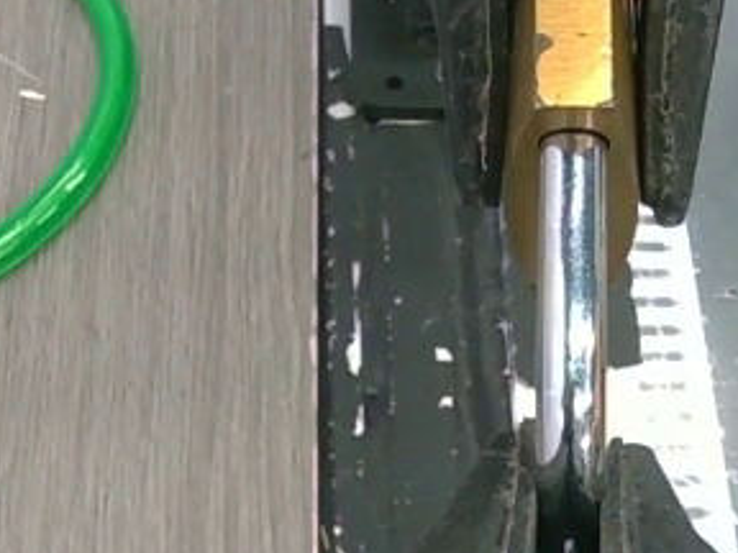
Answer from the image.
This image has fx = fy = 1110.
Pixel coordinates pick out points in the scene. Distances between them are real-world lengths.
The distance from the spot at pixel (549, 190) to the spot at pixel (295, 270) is 26.3 centimetres.
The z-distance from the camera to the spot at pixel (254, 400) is 36.1 centimetres.
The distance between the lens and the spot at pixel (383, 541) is 34.1 centimetres.
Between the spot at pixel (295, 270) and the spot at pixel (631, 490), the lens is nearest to the spot at pixel (631, 490).
